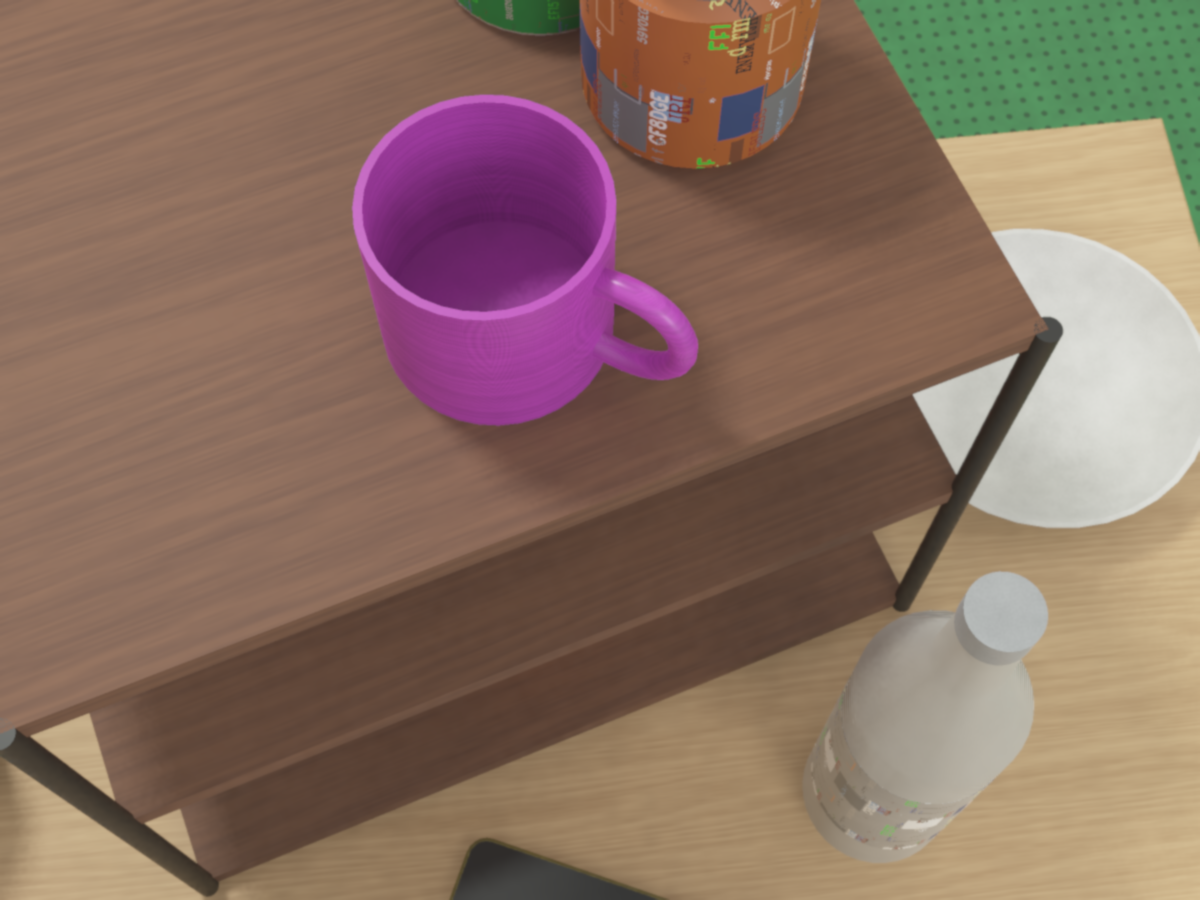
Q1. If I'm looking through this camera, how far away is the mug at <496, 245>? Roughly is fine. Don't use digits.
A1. Sixty-two centimetres.

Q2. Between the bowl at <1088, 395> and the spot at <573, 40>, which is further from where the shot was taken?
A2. The bowl at <1088, 395>.

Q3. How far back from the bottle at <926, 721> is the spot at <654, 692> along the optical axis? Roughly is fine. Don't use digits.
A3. Twenty-one centimetres.

